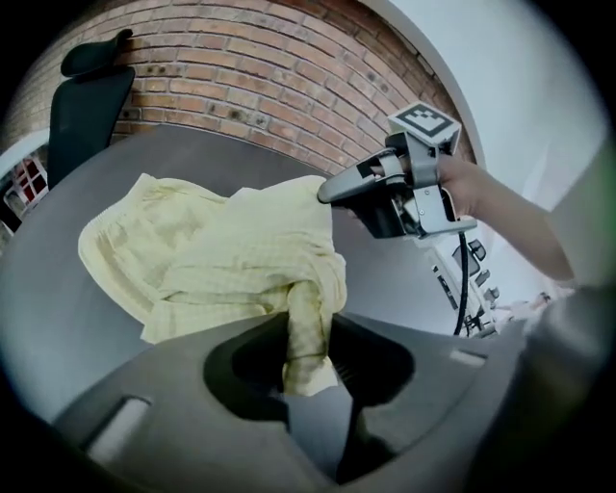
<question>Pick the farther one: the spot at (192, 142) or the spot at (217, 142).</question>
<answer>The spot at (217, 142).</answer>
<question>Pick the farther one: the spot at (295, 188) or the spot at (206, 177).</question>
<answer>The spot at (206, 177).</answer>
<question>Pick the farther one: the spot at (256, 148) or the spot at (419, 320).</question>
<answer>The spot at (256, 148).</answer>
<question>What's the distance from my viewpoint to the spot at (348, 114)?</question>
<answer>Roughly 43.9 cm.</answer>
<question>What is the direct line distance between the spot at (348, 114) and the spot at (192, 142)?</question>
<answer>Roughly 55.2 cm.</answer>
